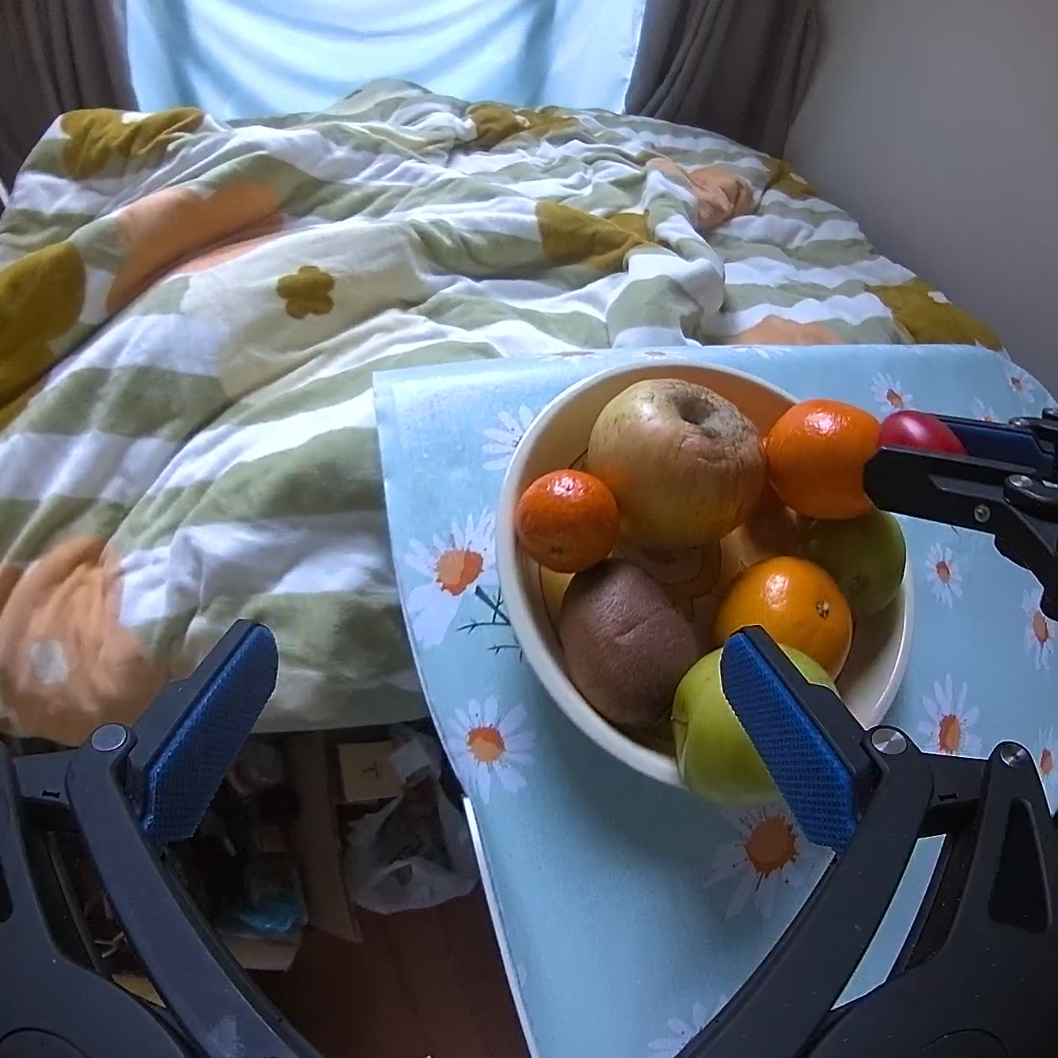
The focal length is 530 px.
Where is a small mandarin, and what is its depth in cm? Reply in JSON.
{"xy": [567, 519], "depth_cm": 18.0}
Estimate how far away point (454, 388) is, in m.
0.277
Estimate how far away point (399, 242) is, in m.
0.573
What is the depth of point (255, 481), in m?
0.394
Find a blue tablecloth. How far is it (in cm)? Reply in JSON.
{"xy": [625, 894], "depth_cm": 14.9}
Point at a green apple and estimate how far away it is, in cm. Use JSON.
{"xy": [718, 735], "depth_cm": 12.1}
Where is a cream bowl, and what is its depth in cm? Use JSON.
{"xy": [518, 482], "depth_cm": 20.4}
